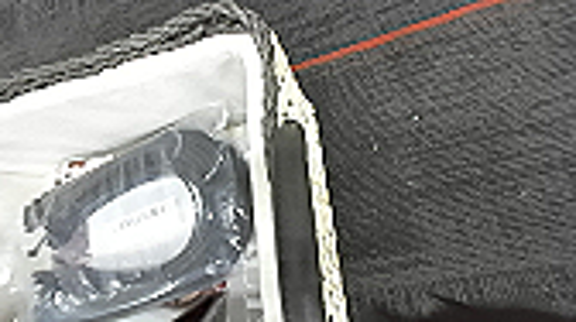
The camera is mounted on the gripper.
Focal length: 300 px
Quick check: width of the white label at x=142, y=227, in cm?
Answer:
7.6
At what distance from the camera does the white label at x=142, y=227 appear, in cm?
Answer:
28.8
